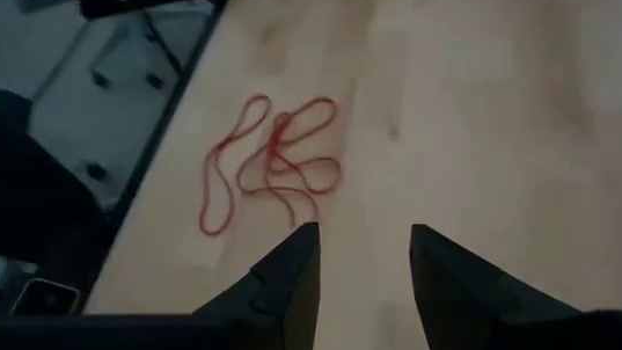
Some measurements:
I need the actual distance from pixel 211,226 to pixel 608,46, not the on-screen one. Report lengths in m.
approx. 0.335 m
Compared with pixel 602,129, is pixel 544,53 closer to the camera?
no
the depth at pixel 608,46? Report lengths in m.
approx. 0.268 m
